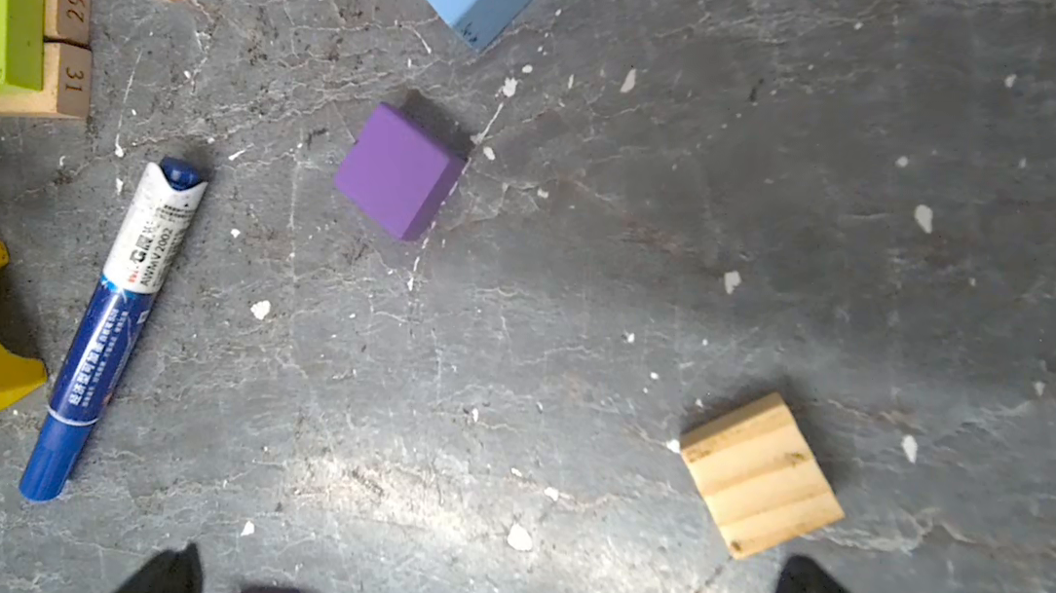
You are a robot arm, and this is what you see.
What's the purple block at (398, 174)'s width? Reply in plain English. Around 3.2 centimetres, I'd say.
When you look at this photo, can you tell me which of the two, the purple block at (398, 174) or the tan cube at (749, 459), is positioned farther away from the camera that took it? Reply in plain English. It's the purple block.
